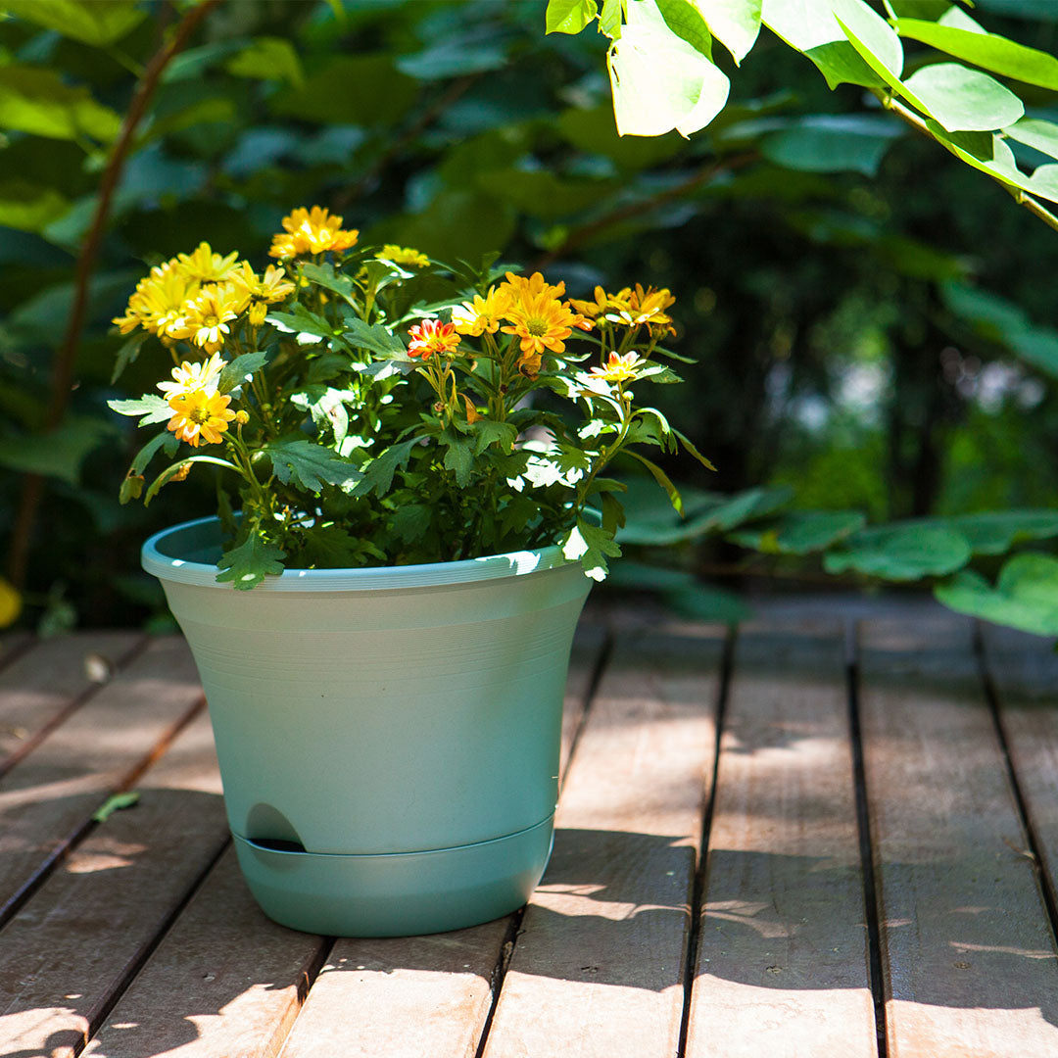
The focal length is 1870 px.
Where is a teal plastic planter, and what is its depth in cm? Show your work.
Location: (381, 728)
Opposite edges: (200, 521), (527, 896)
Apparent size = sqrt((527 - 200)^2 + (896 - 521)^2) = 498 px
True size ≈ 26.9 cm
Depth = focal length * true size / apparent size = 1870 * 26.9 / 498 = 101.0 cm
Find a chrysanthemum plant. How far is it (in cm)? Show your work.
Location: (394, 402)
Opposite edges: (119, 368), (706, 461)
Apparent size = sqrt((706 - 119)^2 + (461 - 368)^2) = 594 px
True size ≈ 32.1 cm
Depth = focal length * true size / apparent size = 1870 * 32.1 / 594 = 101.1 cm
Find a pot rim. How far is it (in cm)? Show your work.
Location: (343, 579)
Opposite edges: (143, 563), (578, 563)
Apparent size = 578 - 143 = 435 px
True size ≈ 22.5 cm
Depth = focal length * true size / apparent size = 1870 * 22.5 / 435 = 96.7 cm
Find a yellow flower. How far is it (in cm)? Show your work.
Location: (312, 234)
Opposite edges: (272, 238), (359, 232)
Apparent size = sqrt((359 - 272)^2 + (238 - 232)^2) = 87 px
True size ≈ 4.9 cm
Depth = focal length * true size / apparent size = 1870 * 4.9 / 87 = 105.3 cm
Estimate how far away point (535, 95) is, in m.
1.776
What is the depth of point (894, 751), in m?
1.293
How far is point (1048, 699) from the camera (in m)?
1.402
